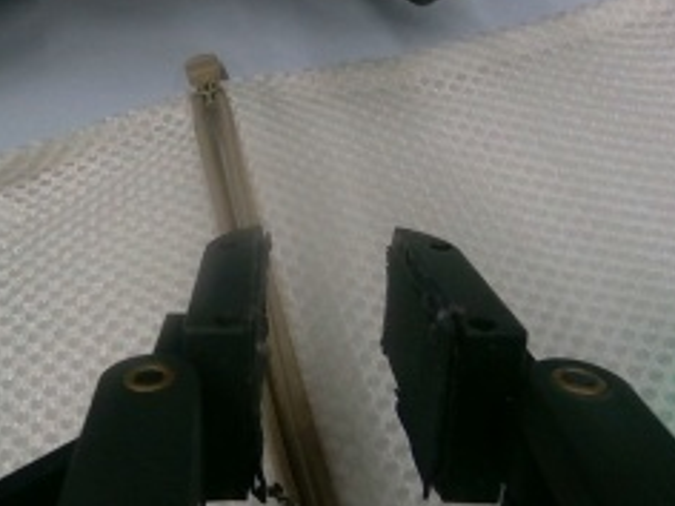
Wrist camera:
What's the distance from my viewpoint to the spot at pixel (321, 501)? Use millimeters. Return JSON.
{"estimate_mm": 130}
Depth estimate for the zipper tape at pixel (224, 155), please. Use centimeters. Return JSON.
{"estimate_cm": 17}
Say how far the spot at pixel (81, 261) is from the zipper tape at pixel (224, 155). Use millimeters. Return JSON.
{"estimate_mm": 47}
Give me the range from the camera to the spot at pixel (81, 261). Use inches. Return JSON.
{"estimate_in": 6}
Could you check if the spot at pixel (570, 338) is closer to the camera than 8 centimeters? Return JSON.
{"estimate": false}
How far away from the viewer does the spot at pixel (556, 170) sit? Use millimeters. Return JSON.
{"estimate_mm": 174}
